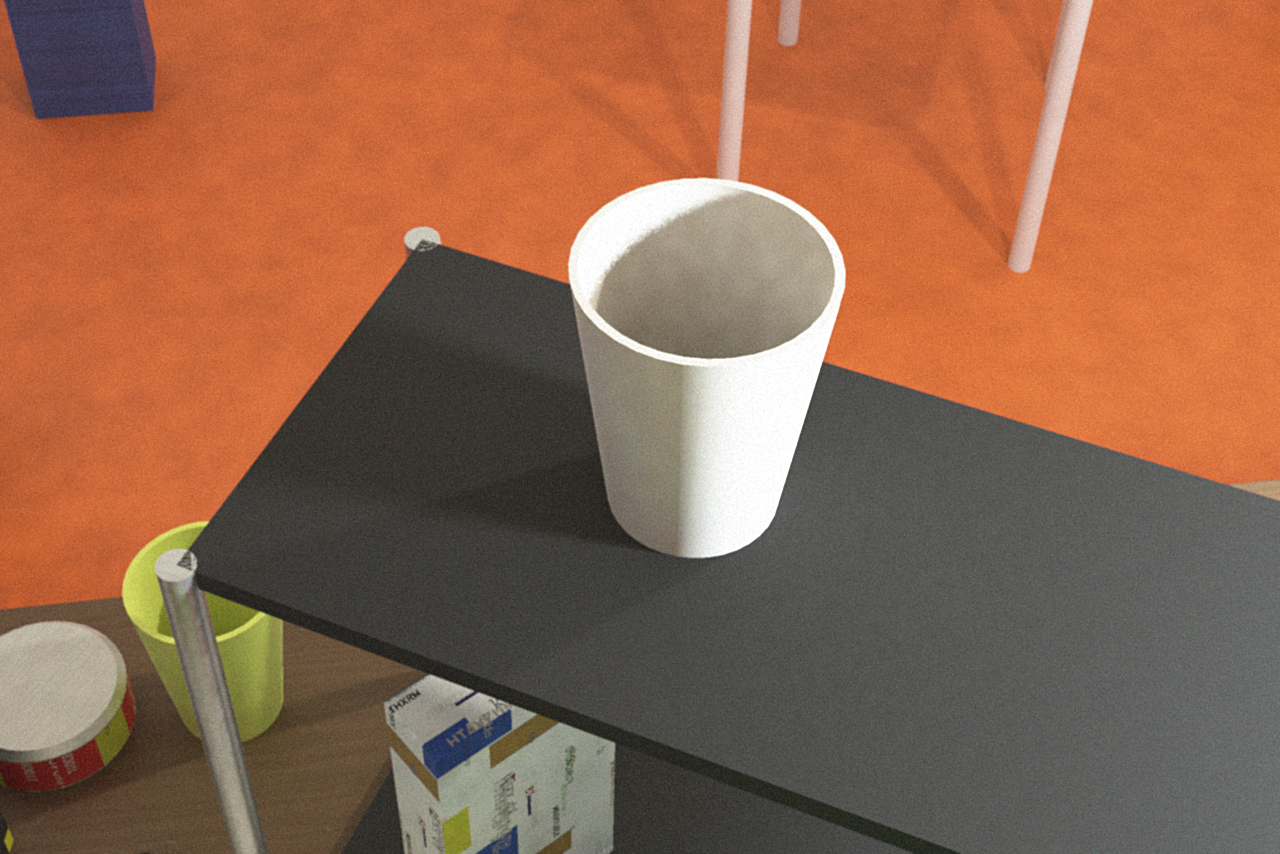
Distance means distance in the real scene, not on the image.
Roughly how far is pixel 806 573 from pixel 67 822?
456 millimetres

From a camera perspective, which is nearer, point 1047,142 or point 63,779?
point 63,779

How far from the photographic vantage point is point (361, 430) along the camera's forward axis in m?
0.69

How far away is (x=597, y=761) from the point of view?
2.738 feet

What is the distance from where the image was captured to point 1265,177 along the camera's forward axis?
2.48 meters

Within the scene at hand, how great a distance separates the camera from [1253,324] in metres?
2.29

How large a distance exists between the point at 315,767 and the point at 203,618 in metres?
0.30

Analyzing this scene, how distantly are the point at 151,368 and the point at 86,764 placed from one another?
1330mm

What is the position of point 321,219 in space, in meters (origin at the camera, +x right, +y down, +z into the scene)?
(-0.405, -0.264, 2.385)

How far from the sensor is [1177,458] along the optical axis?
7.014 ft

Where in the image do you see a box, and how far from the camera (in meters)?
[495,776], 0.779 meters

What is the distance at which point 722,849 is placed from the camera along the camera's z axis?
0.91 meters

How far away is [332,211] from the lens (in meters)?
2.40

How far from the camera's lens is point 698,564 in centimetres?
65.4

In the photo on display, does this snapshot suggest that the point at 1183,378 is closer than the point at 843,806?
No

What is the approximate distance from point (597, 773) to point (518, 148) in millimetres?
1735

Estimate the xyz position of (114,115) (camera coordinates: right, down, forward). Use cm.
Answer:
(-70.6, -41.9, 251.8)

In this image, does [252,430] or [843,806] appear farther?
[252,430]
